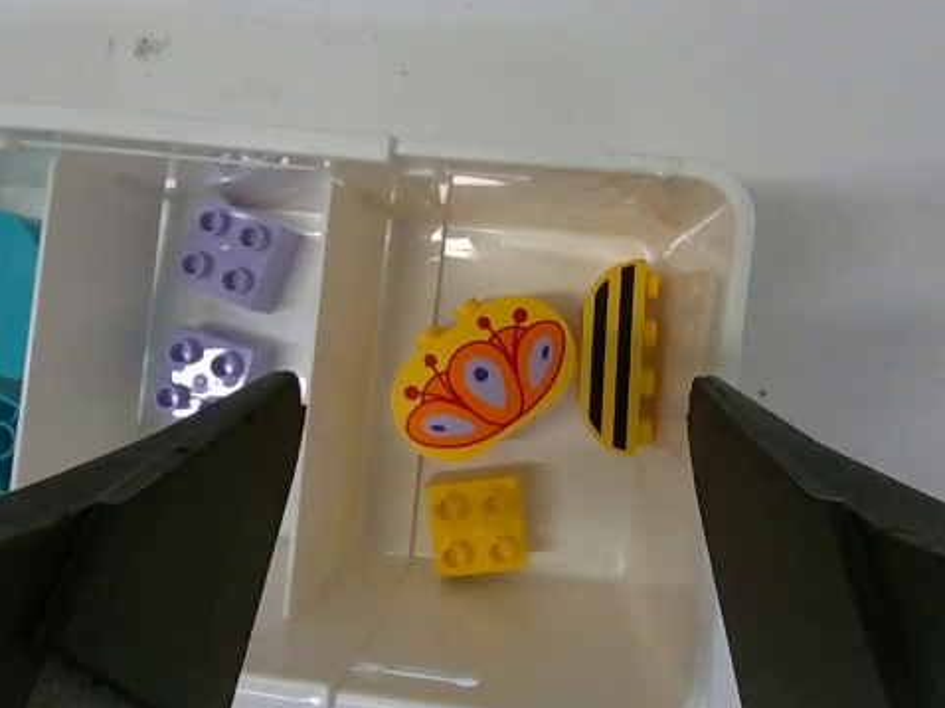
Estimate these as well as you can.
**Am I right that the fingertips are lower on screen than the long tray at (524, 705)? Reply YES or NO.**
NO

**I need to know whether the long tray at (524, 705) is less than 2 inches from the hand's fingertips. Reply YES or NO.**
NO

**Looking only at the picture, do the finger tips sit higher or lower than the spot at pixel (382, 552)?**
higher

